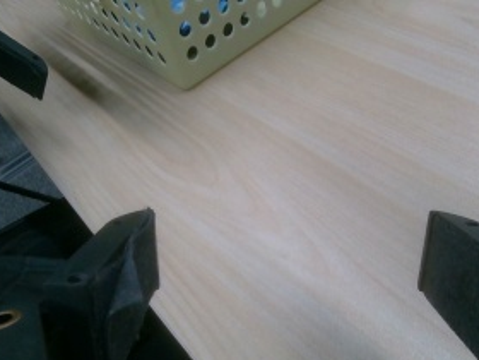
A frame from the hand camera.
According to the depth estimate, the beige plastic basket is two hundred twenty millimetres from the camera.
